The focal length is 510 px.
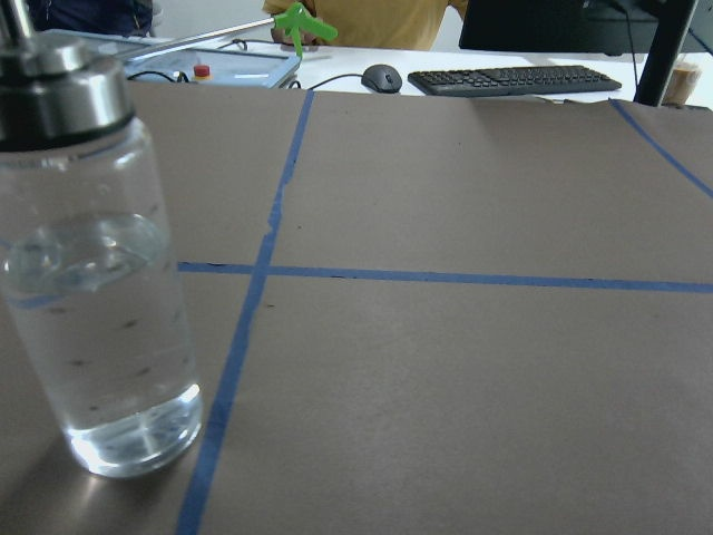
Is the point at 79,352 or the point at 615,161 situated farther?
the point at 615,161

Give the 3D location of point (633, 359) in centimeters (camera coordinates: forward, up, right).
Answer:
(30.2, -5.5, 16.1)

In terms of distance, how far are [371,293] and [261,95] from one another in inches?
16.15

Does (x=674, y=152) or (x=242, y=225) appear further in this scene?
(x=674, y=152)

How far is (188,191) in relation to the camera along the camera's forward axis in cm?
43.7

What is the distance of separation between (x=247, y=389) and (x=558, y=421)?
16.0 cm

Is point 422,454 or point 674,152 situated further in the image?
point 674,152

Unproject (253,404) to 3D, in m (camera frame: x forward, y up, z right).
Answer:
(0.260, -0.070, -0.053)

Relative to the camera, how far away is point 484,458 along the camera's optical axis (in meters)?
0.242

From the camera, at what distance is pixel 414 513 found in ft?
0.717

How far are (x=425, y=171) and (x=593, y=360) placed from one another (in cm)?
25.4

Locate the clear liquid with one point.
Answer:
(89, 334)

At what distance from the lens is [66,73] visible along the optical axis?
0.464 feet

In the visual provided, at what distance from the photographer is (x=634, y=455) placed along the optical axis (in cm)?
24.8

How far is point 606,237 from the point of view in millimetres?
412

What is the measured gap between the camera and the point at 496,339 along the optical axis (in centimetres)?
30.9

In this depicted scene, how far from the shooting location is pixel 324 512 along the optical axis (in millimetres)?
217

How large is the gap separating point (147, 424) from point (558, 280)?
27.8cm
